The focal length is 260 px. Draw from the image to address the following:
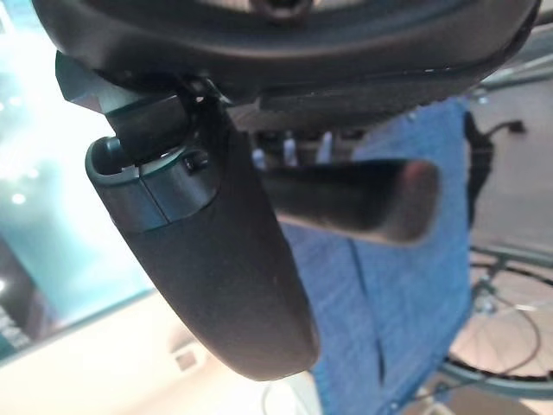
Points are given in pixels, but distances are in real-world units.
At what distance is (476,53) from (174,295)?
0.09 meters

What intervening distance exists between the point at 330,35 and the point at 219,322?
2.92 inches

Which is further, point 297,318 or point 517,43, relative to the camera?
point 297,318

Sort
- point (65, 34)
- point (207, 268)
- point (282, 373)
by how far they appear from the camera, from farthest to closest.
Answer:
point (282, 373) > point (207, 268) > point (65, 34)

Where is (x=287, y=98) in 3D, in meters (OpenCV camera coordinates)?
(0.003, -0.028, 0.061)

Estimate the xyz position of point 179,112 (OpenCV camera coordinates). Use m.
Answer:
(-0.021, -0.022, 0.056)

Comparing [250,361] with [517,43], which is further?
[250,361]

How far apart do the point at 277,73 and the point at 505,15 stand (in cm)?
4.5

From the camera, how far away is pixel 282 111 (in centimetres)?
7.3

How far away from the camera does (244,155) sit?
0.07 metres

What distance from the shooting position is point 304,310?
0.299 feet

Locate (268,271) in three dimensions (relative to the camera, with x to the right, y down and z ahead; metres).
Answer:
(-0.002, 0.016, 0.075)

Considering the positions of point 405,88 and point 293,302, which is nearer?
point 405,88

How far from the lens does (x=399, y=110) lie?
71 mm

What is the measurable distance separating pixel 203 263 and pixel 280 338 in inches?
1.55

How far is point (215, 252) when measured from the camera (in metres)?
0.07

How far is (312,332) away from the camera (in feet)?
0.32

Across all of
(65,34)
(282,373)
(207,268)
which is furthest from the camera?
(282,373)

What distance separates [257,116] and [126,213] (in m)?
0.05

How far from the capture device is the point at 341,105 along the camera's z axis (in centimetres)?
6.7

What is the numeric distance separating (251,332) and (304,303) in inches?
0.86

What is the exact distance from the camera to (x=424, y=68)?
56 mm

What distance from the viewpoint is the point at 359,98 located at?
0.06m
